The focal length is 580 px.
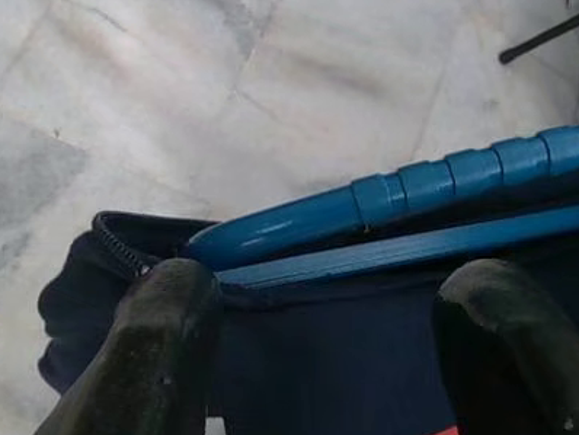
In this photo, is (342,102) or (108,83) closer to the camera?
(108,83)

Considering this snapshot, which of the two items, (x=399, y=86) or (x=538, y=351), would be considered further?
(x=399, y=86)

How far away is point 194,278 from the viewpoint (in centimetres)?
8.9

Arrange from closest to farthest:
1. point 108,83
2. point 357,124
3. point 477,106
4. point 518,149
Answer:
point 518,149 → point 108,83 → point 357,124 → point 477,106

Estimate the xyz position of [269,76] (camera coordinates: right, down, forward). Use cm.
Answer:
(-3.0, -22.0, 93.7)

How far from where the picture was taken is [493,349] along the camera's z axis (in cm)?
7.3

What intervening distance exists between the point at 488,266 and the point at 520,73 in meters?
1.19

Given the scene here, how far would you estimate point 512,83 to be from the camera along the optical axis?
1.15 m

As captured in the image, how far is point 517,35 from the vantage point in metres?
1.20

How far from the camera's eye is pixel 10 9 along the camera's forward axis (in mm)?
801

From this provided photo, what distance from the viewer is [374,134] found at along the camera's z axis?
0.99 m

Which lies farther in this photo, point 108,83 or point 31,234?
point 108,83

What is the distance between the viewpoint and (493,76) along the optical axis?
1.14 m

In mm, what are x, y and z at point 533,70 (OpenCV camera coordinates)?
(486, -291, 1190)

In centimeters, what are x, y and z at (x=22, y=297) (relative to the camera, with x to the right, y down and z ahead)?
(-32.4, 9.7, 69.5)

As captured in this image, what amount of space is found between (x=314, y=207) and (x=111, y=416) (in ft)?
0.28

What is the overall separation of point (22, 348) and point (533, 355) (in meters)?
0.71

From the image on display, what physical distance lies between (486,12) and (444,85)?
22.5 centimetres

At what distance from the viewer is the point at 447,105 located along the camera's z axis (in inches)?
42.07

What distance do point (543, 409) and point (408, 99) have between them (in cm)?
101.4

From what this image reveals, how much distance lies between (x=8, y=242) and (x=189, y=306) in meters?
0.71

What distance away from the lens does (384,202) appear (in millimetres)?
137

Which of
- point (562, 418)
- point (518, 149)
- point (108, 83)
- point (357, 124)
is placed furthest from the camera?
point (357, 124)
